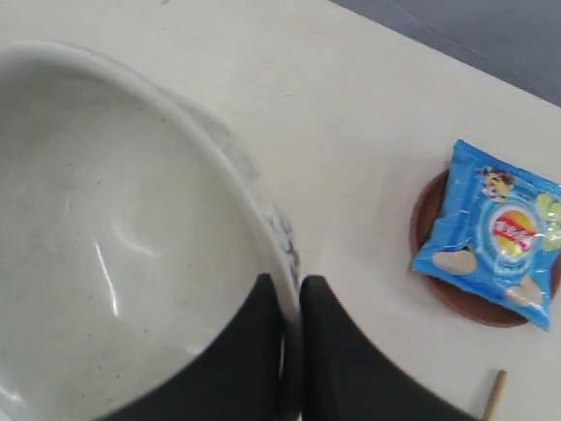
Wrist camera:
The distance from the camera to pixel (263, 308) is 10 centimetres.
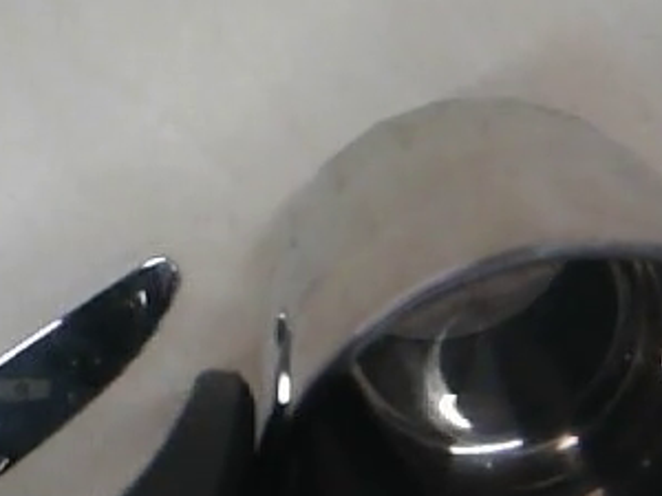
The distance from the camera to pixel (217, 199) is 20 centimetres.
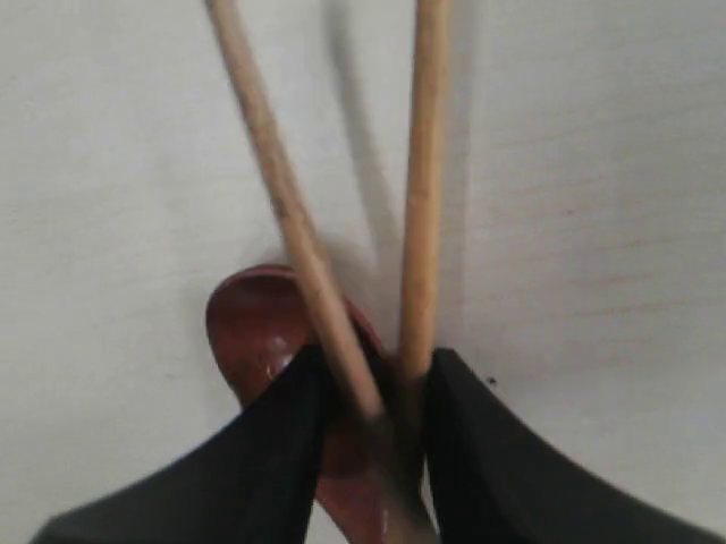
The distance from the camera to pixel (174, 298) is 13 centimetres.
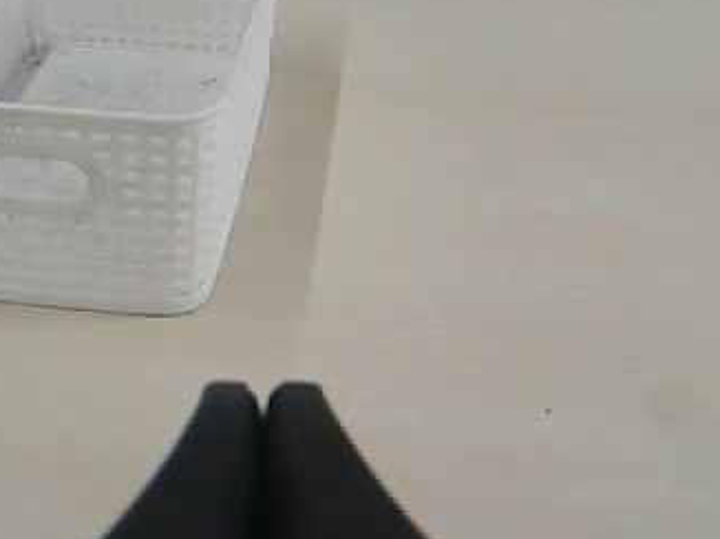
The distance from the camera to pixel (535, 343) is 40 centimetres.
